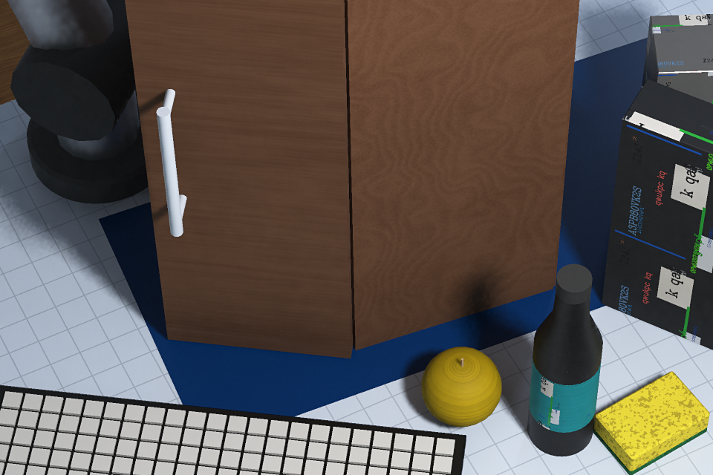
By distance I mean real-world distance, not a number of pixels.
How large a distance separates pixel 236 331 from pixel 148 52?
384 millimetres

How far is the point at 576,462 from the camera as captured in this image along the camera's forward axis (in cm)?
225.5

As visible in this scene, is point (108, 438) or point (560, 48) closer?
point (560, 48)

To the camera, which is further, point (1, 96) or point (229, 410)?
point (1, 96)

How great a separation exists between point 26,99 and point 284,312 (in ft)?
1.073

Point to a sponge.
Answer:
(650, 423)

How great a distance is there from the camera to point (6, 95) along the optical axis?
3.531m

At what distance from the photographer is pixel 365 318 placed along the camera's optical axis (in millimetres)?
2297

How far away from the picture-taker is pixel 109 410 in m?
2.275

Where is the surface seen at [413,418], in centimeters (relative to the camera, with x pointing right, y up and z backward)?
(5.2, -16.6, -228.6)

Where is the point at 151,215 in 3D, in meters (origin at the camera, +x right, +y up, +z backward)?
(-0.200, 0.021, -2.433)

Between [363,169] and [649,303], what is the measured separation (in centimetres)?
35.2

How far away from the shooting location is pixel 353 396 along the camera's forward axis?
7.550 feet

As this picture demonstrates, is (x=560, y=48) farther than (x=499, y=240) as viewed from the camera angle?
No

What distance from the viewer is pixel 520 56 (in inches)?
82.02

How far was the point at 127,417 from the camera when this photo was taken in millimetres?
2270

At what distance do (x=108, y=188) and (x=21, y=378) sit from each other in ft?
0.714

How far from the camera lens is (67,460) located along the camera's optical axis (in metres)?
2.243
